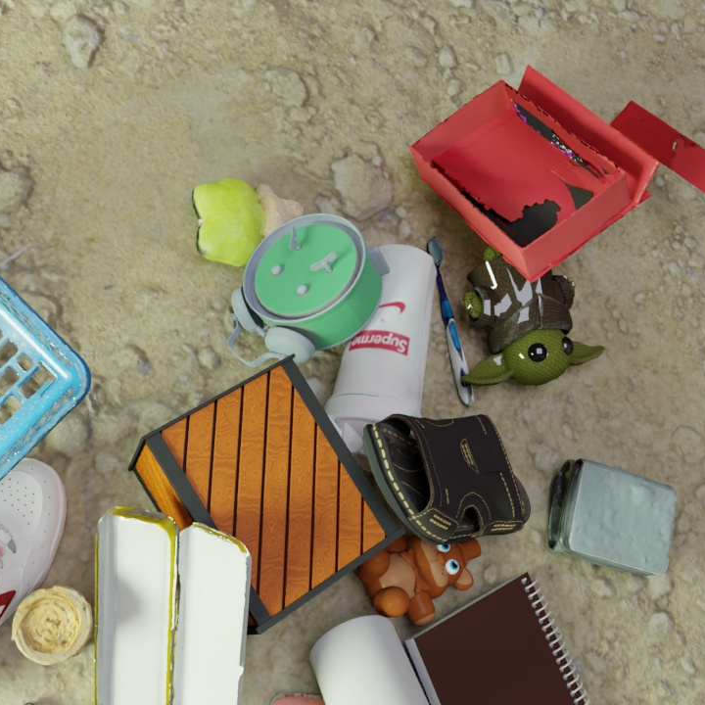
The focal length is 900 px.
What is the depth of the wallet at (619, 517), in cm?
92.2
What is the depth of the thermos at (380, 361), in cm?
86.9
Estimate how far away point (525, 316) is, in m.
0.90
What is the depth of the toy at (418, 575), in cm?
83.5
